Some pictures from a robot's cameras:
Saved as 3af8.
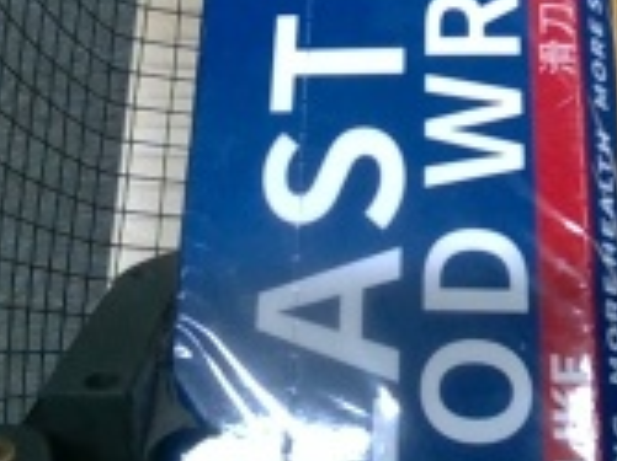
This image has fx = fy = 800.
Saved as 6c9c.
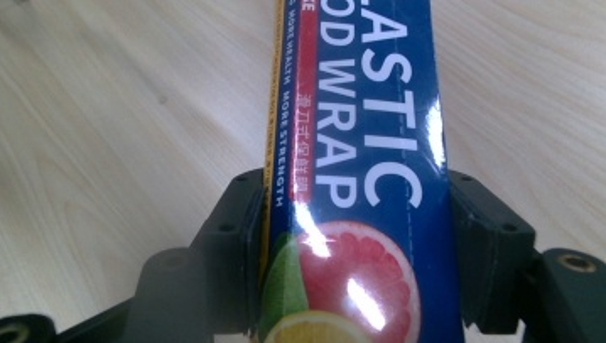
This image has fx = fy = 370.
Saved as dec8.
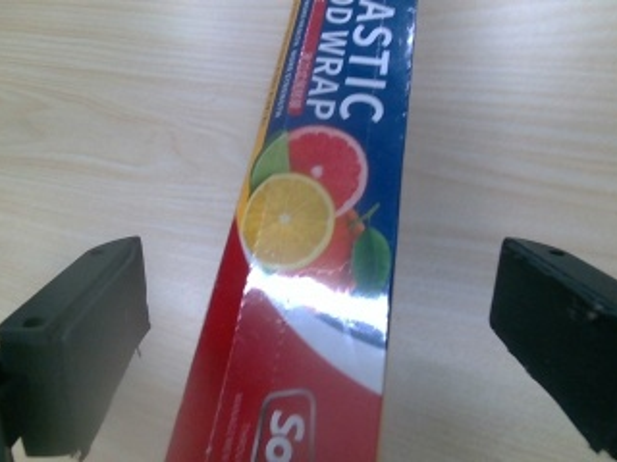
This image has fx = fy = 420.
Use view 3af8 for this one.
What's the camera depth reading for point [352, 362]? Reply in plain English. Estimated at 0.081 metres.
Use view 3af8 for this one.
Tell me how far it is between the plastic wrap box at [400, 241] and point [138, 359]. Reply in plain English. Around 0.029 metres, point to point.
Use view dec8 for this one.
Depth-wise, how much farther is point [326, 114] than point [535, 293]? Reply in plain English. Depth difference is 0.052 metres.
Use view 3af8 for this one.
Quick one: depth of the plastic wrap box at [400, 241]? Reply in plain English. Depth: 0.085 metres.
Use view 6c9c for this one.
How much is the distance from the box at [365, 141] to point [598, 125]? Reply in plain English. That's roughly 0.190 metres.
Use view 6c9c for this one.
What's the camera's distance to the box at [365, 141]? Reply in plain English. About 0.080 metres from the camera.
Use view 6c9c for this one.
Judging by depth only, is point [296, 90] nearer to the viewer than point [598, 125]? yep
